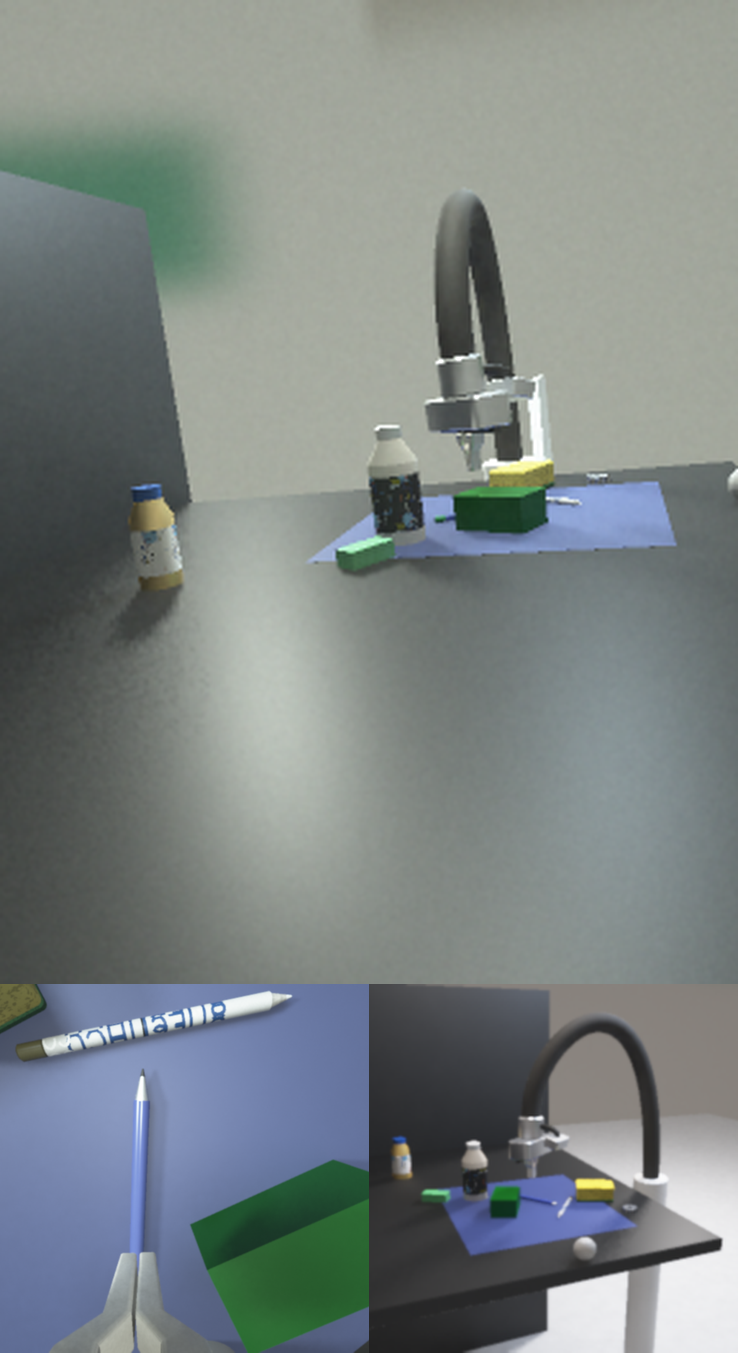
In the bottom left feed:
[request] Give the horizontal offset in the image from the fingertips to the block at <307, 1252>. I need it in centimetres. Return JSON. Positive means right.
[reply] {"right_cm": 7}
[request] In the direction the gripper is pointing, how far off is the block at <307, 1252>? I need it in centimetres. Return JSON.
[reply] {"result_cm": 2}
